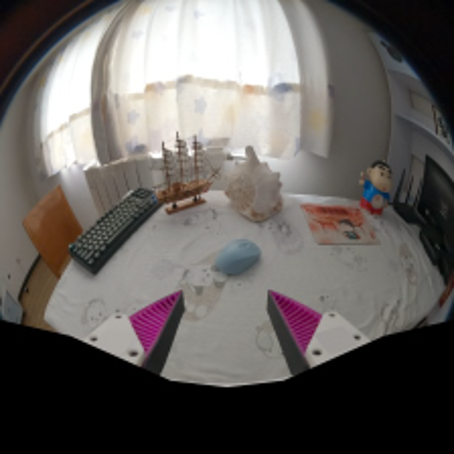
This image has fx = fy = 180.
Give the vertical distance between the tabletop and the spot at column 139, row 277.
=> 0.0 inches.
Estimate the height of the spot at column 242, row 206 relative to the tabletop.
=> 0.9 inches.
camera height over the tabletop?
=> 11.3 inches.
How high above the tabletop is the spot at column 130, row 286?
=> 0.0 inches.
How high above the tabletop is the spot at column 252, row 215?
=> 0.6 inches.
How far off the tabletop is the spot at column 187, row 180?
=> 3.5 inches.
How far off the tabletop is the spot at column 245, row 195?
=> 2.2 inches.
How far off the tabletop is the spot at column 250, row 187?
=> 3.3 inches.
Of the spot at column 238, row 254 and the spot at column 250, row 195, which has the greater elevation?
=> The spot at column 250, row 195.
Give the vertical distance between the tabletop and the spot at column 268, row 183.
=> 4.1 inches.
